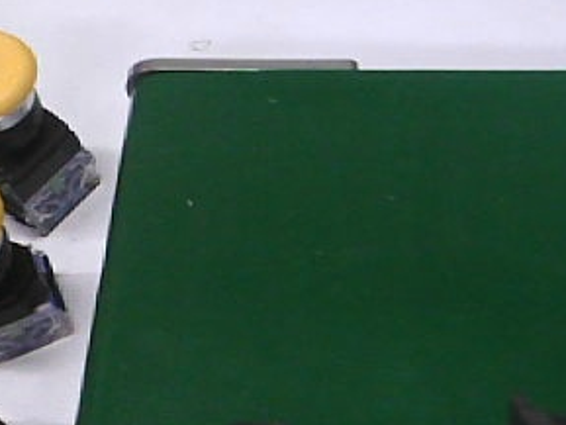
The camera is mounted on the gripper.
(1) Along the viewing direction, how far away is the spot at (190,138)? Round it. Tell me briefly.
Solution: 0.33 metres.
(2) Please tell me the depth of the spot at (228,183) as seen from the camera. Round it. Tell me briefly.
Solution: Close to 0.31 metres.
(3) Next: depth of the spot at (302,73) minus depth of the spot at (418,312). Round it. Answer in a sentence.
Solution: The spot at (302,73) sits 0.05 metres further back.
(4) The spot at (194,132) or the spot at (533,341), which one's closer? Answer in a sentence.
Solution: The spot at (533,341) is the nearer one.
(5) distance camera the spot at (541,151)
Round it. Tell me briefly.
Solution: Close to 0.31 metres.
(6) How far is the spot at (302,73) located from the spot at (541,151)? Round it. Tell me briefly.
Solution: Estimated: 0.09 metres.
